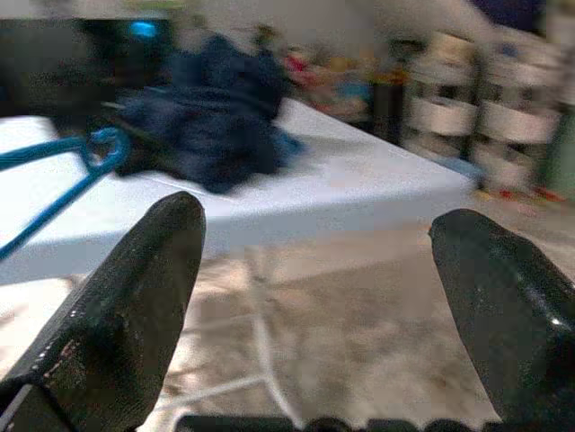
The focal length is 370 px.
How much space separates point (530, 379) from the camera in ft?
0.213

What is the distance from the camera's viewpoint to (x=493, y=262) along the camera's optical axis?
0.242 ft

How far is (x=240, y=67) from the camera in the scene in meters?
0.508

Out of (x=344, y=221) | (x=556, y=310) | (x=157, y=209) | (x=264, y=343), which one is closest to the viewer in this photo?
(x=556, y=310)

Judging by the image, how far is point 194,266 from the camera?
0.093 meters

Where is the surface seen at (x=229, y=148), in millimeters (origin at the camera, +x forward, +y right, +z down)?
(422, -66, -74)

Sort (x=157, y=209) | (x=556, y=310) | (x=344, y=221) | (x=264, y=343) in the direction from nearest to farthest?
(x=556, y=310), (x=157, y=209), (x=344, y=221), (x=264, y=343)

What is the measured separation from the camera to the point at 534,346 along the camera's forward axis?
0.064m

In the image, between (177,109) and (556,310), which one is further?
(177,109)

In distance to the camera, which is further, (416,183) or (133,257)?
(416,183)

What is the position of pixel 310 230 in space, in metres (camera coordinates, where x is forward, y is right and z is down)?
(0.396, 0.025, 0.020)

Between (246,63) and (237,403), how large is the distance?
852 millimetres

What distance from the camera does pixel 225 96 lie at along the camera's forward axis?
1.617 feet

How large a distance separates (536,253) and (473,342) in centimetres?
2.5

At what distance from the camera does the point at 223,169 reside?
0.412m

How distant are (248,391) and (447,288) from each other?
1038 millimetres

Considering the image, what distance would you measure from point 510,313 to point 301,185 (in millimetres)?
384

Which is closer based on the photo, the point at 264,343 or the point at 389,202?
the point at 389,202

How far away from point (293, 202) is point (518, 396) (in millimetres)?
339

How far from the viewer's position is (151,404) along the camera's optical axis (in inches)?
2.82

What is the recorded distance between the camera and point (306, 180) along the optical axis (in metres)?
0.466

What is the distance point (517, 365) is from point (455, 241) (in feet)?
0.102

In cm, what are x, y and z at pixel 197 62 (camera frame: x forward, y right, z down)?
(51.5, -12.6, -21.0)
